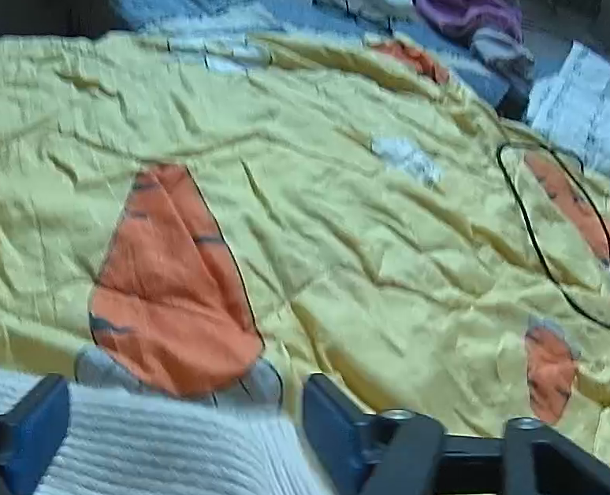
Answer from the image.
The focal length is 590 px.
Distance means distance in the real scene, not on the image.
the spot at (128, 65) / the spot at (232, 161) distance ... 16 cm
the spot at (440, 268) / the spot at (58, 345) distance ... 27 cm
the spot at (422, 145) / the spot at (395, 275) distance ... 20 cm
